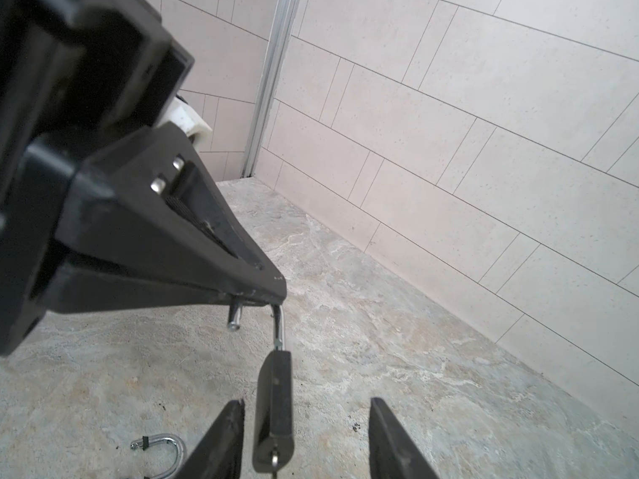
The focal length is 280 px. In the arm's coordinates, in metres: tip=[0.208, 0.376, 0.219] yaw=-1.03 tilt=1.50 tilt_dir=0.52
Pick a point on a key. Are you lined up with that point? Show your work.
Key: pixel (274, 463)
Going straight down, the gripper lands at: (295, 417)
Error right in the image ~ -0.004 m
Error up in the image ~ -0.008 m
Image right, in the arm's axes = (cos(yaw), sin(yaw)) = (cos(-1.03), sin(-1.03)) = (0.515, -0.857)
Image up, in the arm's axes = (-sin(yaw), cos(yaw)) = (0.857, 0.515)
Move = error right * image right + error up * image up = -0.004 * (0.515, -0.857) + (-0.008) * (0.857, 0.515) = (-0.009, -0.001) m
New position = tip + move = (0.208, 0.376) + (-0.009, -0.001) = (0.199, 0.375) m
Length of the move = sqrt((-0.009)**2 + (-0.001)**2) = 0.009 m
Lined up (within 0.02 m)? 0.009 < 0.02, so yes
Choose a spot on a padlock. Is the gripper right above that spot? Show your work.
Padlock: pixel (274, 403)
Going straight down, the gripper lands at: (295, 417)
Error right in the image ~ -0.008 m
Error up in the image ~ 0.002 m
Image right, in the arm's axes = (cos(yaw), sin(yaw)) = (cos(-1.03), sin(-1.03)) = (0.515, -0.857)
Image up, in the arm's axes = (-sin(yaw), cos(yaw)) = (0.857, 0.515)
Move = error right * image right + error up * image up = -0.008 * (0.515, -0.857) + 0.002 * (0.857, 0.515) = (-0.002, 0.008) m
New position = tip + move = (0.208, 0.376) + (-0.002, 0.008) = (0.206, 0.384) m
Length of the move = sqrt((-0.002)**2 + 0.008**2) = 0.008 m
Lined up (within 0.02 m)? 0.008 < 0.02, so yes
